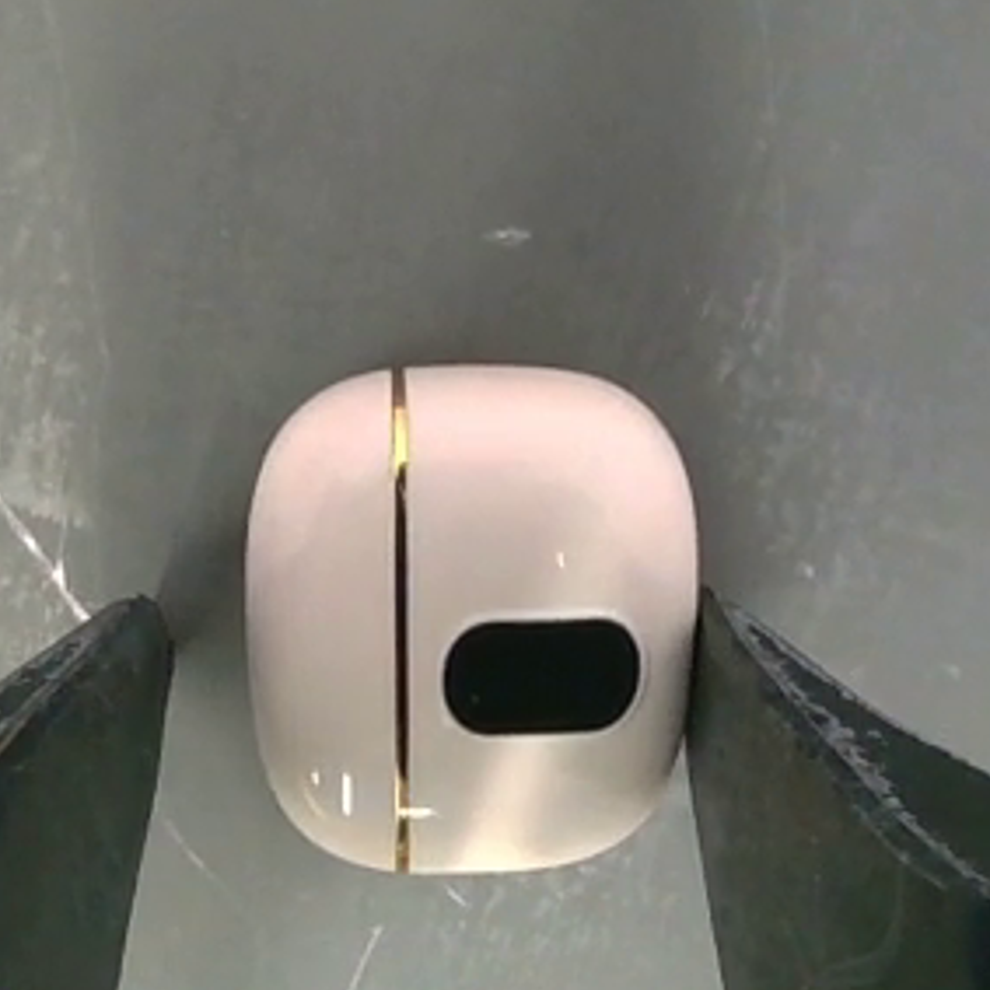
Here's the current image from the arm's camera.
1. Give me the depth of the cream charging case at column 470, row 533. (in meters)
0.129
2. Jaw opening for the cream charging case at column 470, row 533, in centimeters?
4.4
